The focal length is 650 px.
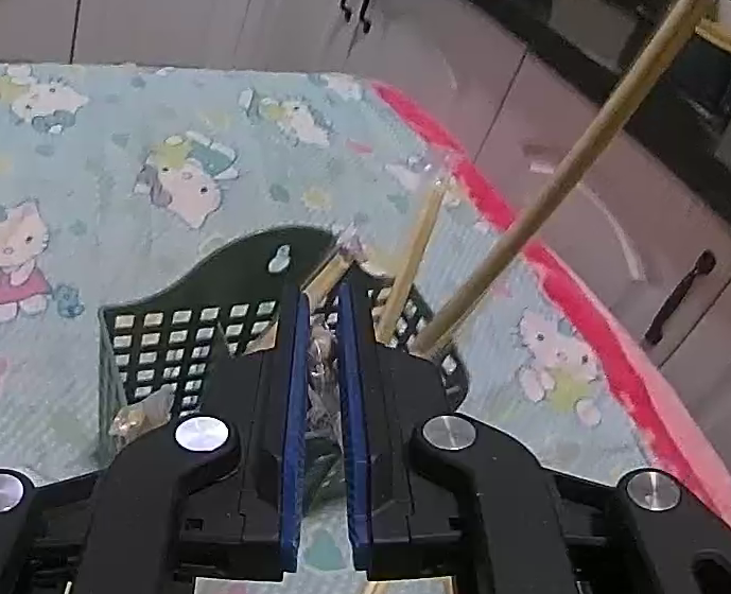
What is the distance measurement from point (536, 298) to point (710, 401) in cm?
24.7

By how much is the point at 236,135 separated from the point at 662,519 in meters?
0.608

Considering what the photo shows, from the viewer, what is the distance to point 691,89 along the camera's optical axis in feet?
2.355

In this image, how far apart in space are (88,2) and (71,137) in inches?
35.11

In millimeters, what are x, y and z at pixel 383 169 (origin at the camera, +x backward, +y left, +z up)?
(-671, -19, 132)

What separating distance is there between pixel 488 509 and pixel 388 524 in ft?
0.039

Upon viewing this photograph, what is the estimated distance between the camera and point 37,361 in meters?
0.375

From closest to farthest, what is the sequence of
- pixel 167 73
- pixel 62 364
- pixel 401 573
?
1. pixel 401 573
2. pixel 62 364
3. pixel 167 73

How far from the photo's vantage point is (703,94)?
2.319 ft

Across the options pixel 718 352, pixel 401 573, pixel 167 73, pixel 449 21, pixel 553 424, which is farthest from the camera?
pixel 449 21

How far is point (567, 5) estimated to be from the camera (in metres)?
0.837

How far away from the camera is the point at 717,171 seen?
0.572 m

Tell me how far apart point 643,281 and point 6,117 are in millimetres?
679

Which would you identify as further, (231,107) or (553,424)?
(231,107)

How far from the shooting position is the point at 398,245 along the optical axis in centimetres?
58.7

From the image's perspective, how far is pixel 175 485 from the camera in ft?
0.246

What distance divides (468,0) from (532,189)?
0.289 meters

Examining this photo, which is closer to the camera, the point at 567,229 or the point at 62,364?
the point at 62,364

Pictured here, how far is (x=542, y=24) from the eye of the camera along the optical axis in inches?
28.36

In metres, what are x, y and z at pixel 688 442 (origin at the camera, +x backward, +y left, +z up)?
(-0.525, -0.284, -0.142)

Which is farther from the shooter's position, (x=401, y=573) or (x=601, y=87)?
(x=601, y=87)

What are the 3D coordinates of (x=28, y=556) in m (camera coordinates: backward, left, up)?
(-0.066, 0.038, -0.033)

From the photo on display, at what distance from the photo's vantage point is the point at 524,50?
776 millimetres
